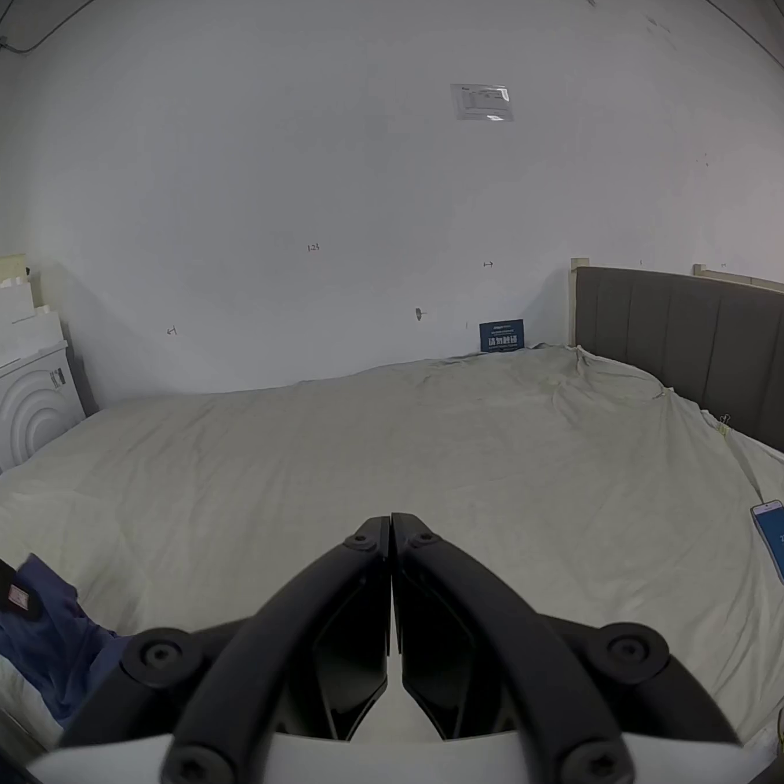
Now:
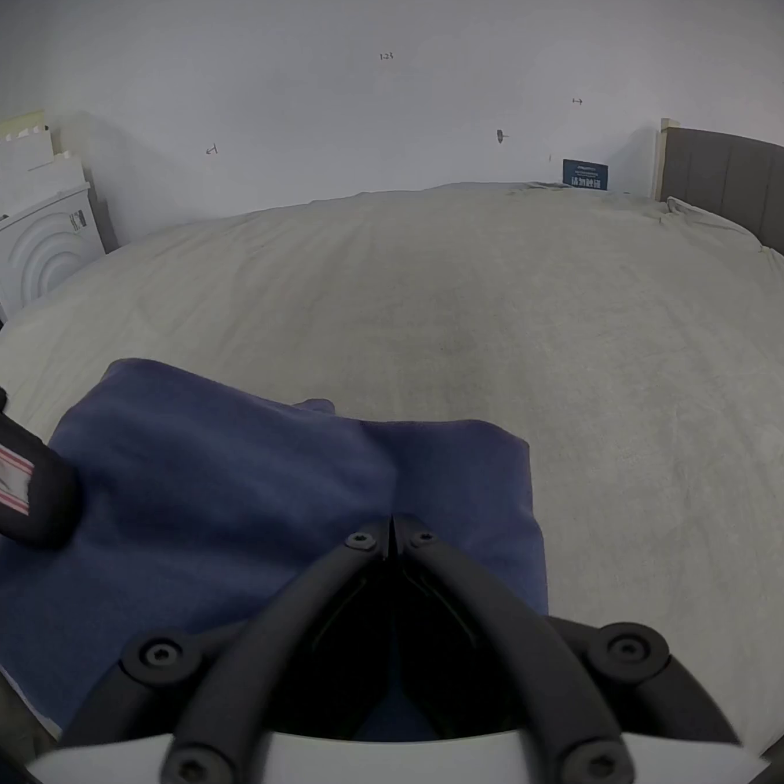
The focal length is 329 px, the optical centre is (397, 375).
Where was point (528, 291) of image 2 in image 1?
hidden
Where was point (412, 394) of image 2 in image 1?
hidden
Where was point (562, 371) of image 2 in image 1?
hidden
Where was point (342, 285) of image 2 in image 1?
[256, 546]
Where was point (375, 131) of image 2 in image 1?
[308, 321]
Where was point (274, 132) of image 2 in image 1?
[223, 319]
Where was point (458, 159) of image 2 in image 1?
[382, 340]
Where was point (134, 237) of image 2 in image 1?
[109, 400]
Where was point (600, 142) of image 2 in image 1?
[513, 296]
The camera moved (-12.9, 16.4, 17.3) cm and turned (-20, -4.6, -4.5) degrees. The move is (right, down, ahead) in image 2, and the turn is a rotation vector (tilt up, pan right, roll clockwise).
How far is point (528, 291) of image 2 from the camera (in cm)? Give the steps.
Same point in image 1: hidden, so can't triangulate
Depth ~ 27.9 cm
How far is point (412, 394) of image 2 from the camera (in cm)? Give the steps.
Same point in image 1: hidden, so can't triangulate
Depth ~ 19.0 cm
